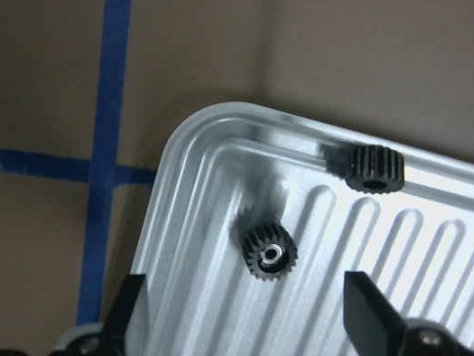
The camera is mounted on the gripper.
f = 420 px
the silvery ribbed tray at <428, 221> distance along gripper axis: 25 millimetres
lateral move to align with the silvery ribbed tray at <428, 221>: right: 82 millimetres
